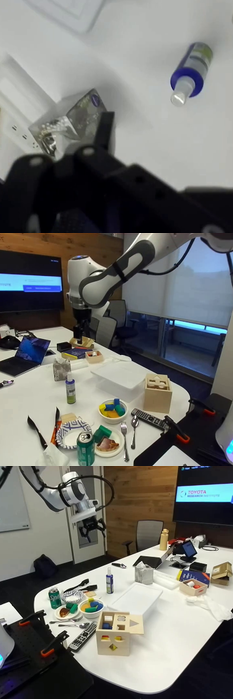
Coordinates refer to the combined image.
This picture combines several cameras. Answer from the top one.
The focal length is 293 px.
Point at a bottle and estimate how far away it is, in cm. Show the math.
Location: (192, 68)
Endpoints: (177, 66), (204, 82)
Size in the image = √((204 - 177)² + (82 - 66)²) = 31 px
Real size ≈ 4.7 cm
Distance from the camera = focal length × real size / size in the image = 293 × 4.7 / 31 = 44.4 cm
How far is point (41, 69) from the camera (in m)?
0.71
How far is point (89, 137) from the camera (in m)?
0.60
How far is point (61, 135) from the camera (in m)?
0.57
